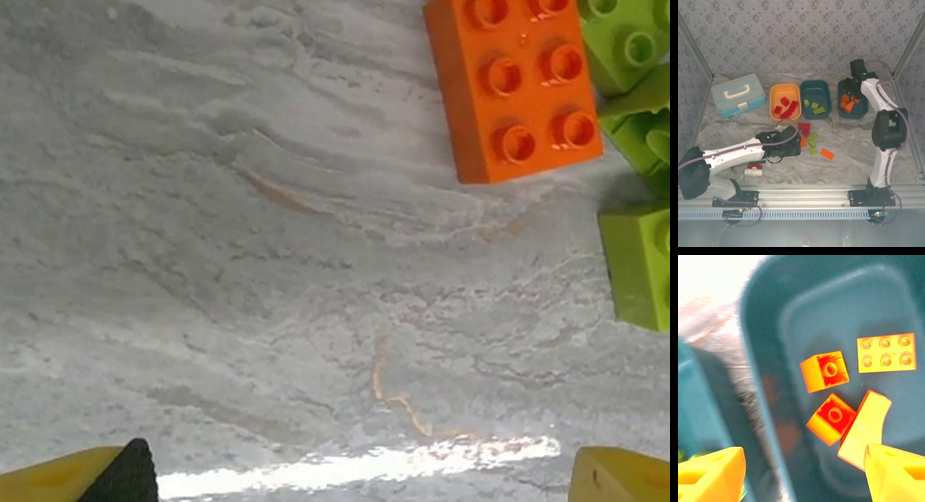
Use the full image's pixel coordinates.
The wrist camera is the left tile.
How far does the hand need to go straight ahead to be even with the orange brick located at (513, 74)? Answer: 8.8 centimetres
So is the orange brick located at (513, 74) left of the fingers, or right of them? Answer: right
